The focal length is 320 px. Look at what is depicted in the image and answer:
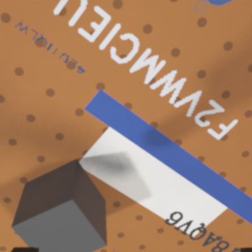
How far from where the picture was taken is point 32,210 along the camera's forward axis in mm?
160

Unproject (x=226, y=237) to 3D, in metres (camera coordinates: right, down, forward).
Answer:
(0.066, 0.074, 0.220)

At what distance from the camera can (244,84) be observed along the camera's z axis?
170 millimetres

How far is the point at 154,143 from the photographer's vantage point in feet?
0.597

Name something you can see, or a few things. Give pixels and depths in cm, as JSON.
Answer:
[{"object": "block", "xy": [61, 215], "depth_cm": 15.6}]

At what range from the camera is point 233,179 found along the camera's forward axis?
198mm

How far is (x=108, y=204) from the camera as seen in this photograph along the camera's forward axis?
199 mm

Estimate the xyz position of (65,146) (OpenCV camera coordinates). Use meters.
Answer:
(-0.033, 0.011, 0.178)

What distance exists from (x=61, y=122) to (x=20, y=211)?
0.050 meters

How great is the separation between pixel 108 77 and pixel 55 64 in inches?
1.07

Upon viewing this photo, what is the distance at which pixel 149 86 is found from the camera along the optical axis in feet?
0.544

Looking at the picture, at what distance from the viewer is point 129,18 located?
149 mm

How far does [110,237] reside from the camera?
0.212 meters
